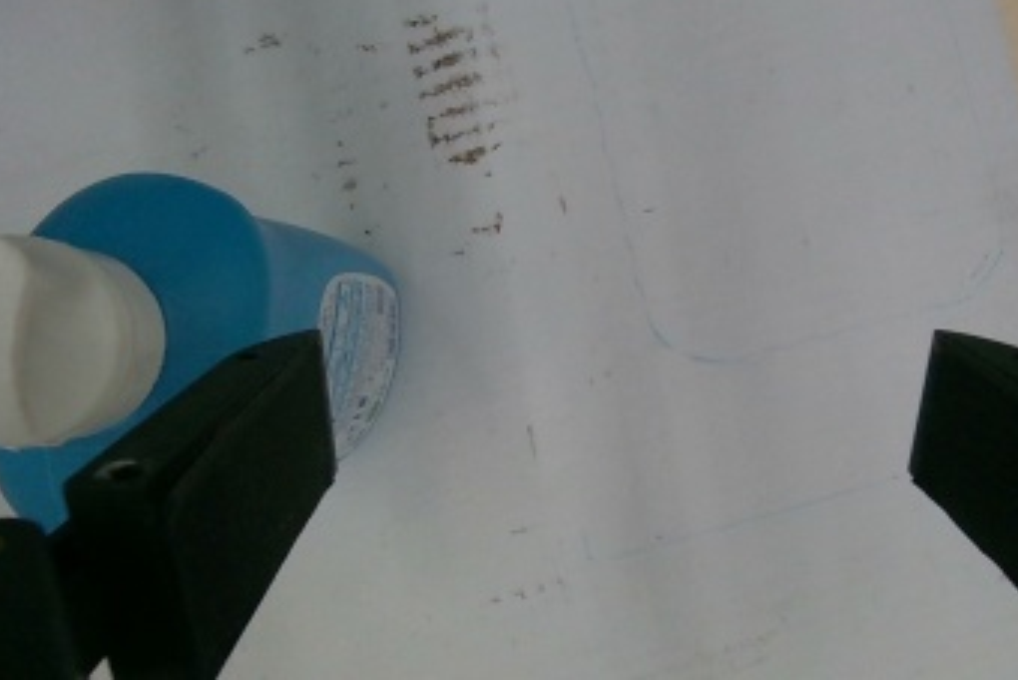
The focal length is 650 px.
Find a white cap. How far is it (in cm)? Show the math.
Position in the image: (46, 313)
Edges: (46, 241), (46, 444)
Size in pixels = 444 - 241 = 203 px
Real size ≈ 3.1 cm
Distance from the camera = focal length * real size / size in pixels = 650 * 3.1 / 203 = 9.9 cm
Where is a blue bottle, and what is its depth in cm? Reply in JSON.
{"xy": [247, 277], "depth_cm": 13.0}
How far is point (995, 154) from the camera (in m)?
0.31
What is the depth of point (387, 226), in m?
0.29
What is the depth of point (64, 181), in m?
0.28
